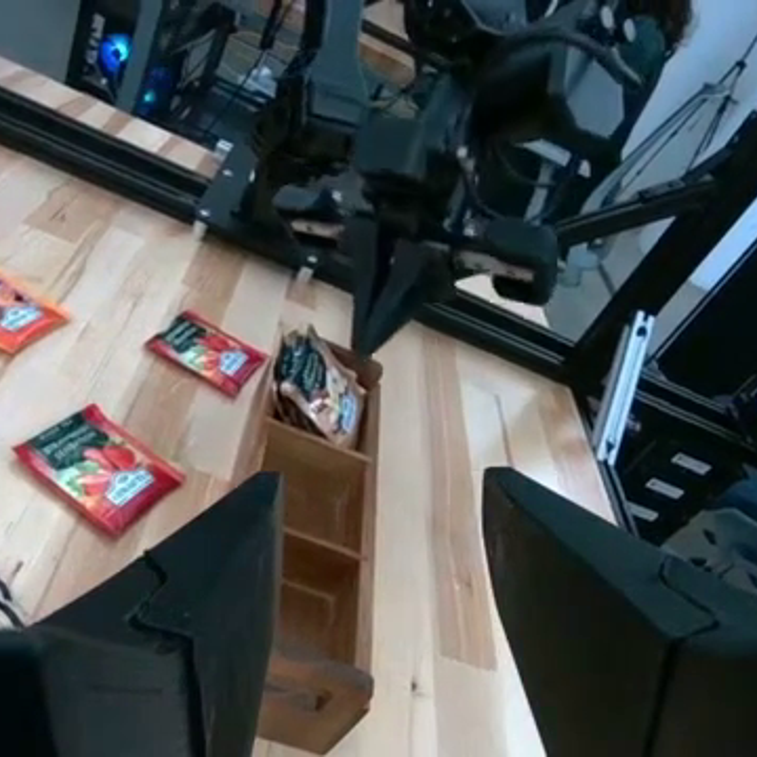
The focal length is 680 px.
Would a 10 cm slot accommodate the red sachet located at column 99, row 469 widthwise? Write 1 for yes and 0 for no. 1
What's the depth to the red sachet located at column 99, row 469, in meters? 0.384 m from the camera.
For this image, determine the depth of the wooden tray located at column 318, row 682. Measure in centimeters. About 28.0 cm from the camera.
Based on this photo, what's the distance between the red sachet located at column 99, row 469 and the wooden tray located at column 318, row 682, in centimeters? Close to 17.9 cm.
